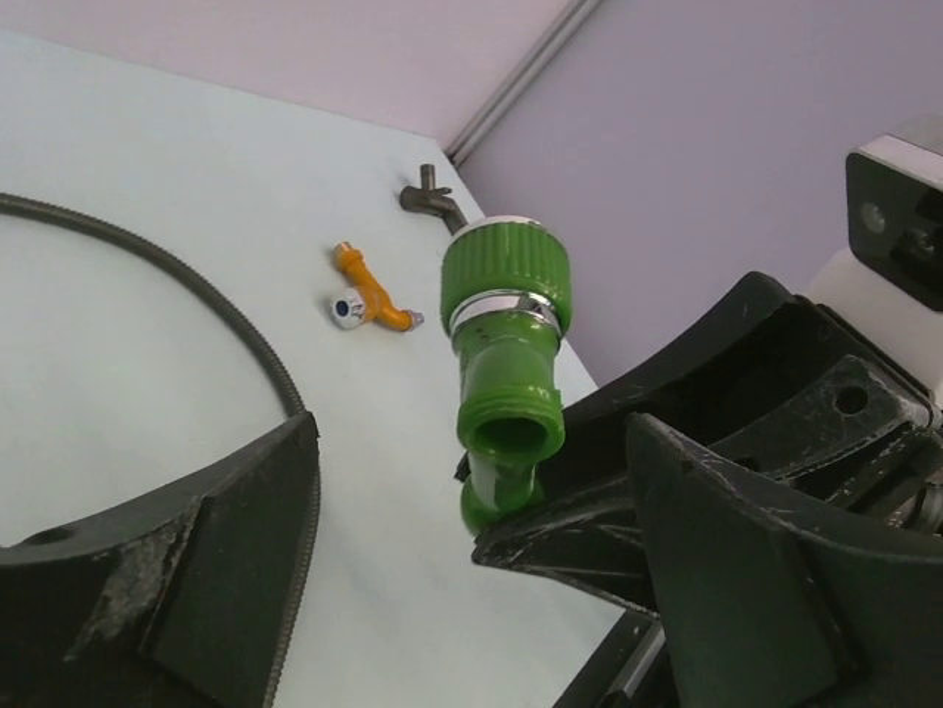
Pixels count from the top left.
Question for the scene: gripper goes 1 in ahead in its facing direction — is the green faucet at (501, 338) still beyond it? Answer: No.
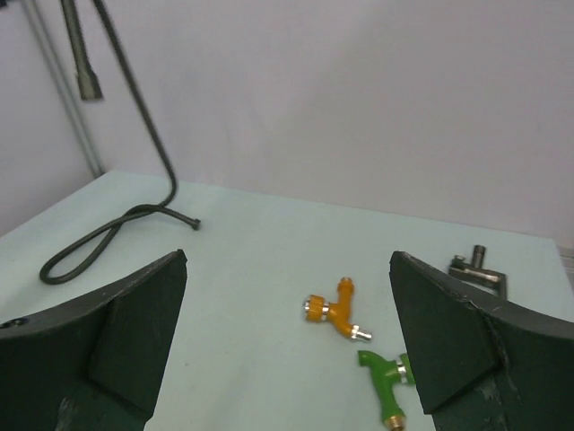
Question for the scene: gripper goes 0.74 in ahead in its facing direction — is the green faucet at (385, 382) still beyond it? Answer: Yes.
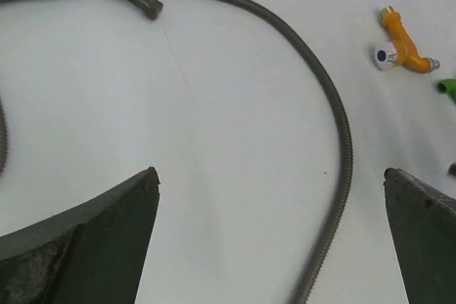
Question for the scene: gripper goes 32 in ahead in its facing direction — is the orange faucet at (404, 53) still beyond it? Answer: No.
